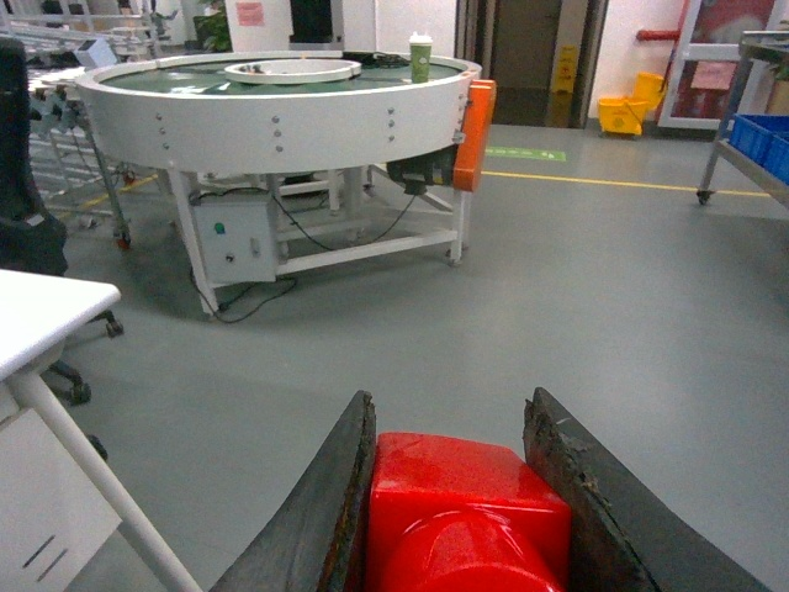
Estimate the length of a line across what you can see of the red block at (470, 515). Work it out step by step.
Actual size ≈ 3.1 cm
Opposite edges: (370, 511), (568, 520)
Apparent size = √((568 − 370)² + (520 − 511)²) = 198 px
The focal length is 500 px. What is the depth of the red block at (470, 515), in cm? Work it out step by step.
Distance from the camera = focal length × actual size / apparent size = 500 × 3.1 / 198 = 7.8 cm
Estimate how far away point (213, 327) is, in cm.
196.6
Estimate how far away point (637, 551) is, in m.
0.063
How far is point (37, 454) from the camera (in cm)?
73.6
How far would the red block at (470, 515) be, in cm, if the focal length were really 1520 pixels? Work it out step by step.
Distance from the camera = focal length × actual size / apparent size = 1520 × 3.1 / 198 = 23.8 cm
